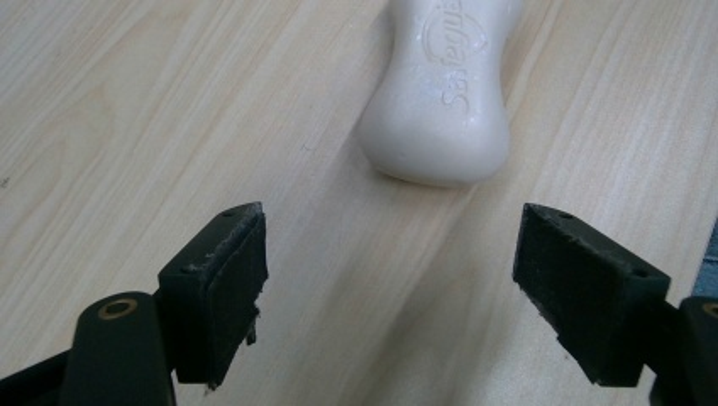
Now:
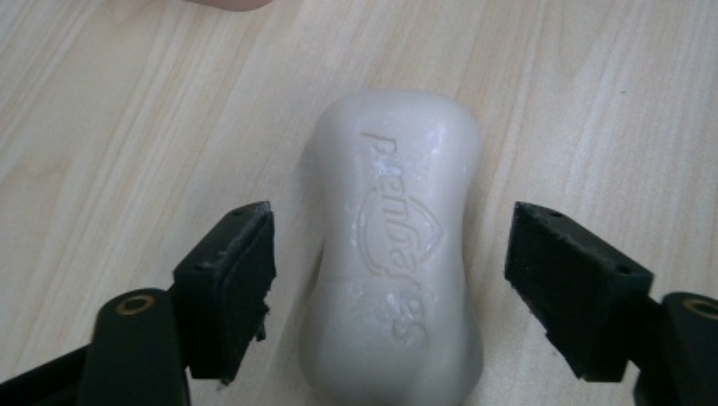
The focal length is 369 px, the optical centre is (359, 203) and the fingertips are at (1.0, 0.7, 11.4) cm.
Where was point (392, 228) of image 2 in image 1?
[449, 33]
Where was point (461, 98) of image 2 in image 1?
out of view
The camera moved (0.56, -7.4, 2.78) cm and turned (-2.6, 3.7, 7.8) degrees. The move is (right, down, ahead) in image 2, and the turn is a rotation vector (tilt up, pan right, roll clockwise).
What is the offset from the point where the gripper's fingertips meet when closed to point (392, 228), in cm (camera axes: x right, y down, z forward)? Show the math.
Match in image 1: (449, 33)
Lens distortion: small
With the camera's turn undone = (449, 33) rotated by (2.6, -3.7, -7.8) degrees = (401, 5)
Shift in y = 5 - 228 = -223 px
Pixels from centre = 5 - 203 = -198 px
Depth = (focal length * move down - pixels from centre * move ahead) / shift = (369 * (-7.4) - (-198) * 2.78) / (-223) = (-2730.6 - (-550.44)) / (-223) = -2180.16 / (-223) = 9.8 cm
Right of the camera = (x - centre x) * depth / focal length = (392 - 359) * 9.8 / 369 = 0.9 cm
Down from the camera = (y - centre y) * depth / focal length = (228 - 203) * 9.8 / 369 = 0.7 cm
From the fingertips = (right, down, depth) - fingertips = (0.9, 0.7, 9.8) - (1.0, 0.7, 11.4) = (-0.1, 0.0, -1.6) cm
Between the fingers? yes
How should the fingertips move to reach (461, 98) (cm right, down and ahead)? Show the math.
Match in image 1: out of view, so can't triangulate
Estimated depth ~ 13.6 cm
Right of the camera = (x - centre x) * depth / focal length = (461 - 359) * 13.6 / 369 = 3.8 cm
Down from the camera = (y - centre y) * depth / focal length = (98 - 203) * 13.6 / 369 = -3.9 cm
From the fingertips = (right, down, depth) - fingertips = (3.8, -3.9, 13.6) - (1.0, 0.7, 11.4) = (2.8, -4.6, 2.2) cm
Between the fingers? no
